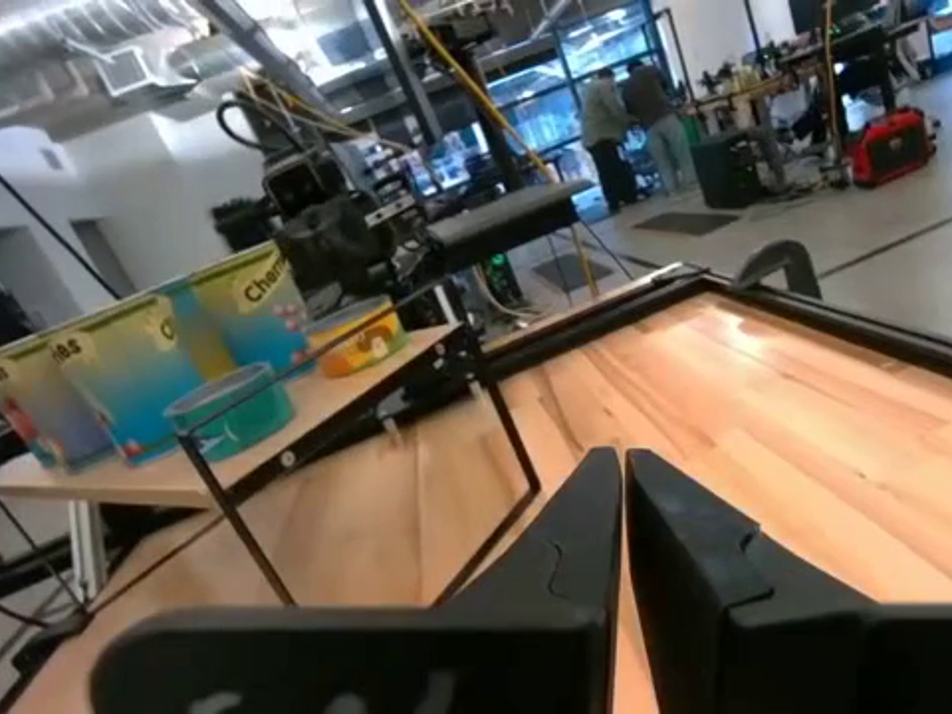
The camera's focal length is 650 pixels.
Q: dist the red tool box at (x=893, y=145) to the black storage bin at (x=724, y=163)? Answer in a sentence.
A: The real-world distance between the red tool box at (x=893, y=145) and the black storage bin at (x=724, y=163) is approximately 1291 mm.
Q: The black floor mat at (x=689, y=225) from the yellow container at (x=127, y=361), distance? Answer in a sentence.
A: The black floor mat at (x=689, y=225) and the yellow container at (x=127, y=361) sit about 5135 mm from each other.
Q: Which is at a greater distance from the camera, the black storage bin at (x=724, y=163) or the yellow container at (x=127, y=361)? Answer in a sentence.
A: Depth comparison of the black storage bin at (x=724, y=163) and the yellow container at (x=127, y=361): the farther is the black storage bin.
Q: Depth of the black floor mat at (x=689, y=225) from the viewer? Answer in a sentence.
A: The distance from the camera to the black floor mat at (x=689, y=225) comes out to 5243 mm.
